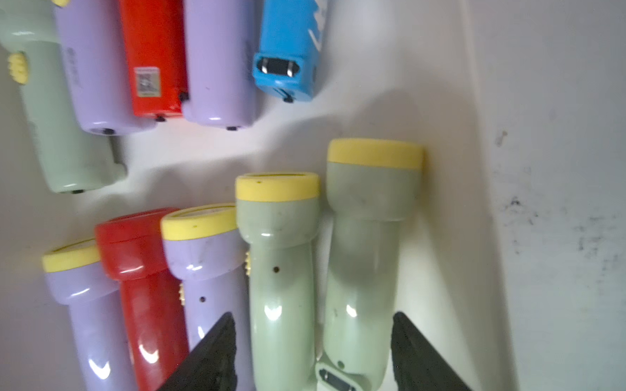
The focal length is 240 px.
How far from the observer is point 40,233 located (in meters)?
0.16

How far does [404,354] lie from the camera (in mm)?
84

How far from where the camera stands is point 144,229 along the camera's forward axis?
138mm

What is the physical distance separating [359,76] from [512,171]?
96 mm

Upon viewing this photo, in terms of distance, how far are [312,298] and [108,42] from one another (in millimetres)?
184

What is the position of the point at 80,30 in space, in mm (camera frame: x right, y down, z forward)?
(-133, -87, 133)

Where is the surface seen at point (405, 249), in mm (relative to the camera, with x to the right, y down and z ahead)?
(54, 29, 140)

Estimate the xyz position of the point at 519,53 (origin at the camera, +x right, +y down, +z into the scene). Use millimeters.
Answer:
(107, -69, 121)

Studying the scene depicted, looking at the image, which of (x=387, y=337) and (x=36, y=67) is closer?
(x=387, y=337)

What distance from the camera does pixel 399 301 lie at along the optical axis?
145 millimetres

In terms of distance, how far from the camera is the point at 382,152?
0.329 ft

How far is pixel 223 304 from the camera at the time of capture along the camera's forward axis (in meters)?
0.13

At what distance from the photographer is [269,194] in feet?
0.37

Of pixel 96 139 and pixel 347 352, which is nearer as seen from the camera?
pixel 347 352

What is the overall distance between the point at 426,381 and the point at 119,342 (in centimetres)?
19.2

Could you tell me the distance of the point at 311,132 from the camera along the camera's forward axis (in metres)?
0.15

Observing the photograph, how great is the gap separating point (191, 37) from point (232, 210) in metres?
0.09

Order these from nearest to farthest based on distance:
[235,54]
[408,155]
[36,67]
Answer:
[408,155] < [235,54] < [36,67]

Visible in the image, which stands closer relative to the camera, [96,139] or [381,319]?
[381,319]

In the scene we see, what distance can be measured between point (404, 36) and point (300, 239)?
0.12 meters

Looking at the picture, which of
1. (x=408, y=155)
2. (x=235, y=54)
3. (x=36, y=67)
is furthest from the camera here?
(x=36, y=67)

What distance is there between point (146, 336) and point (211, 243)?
77 mm

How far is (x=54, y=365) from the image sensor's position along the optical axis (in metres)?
0.16
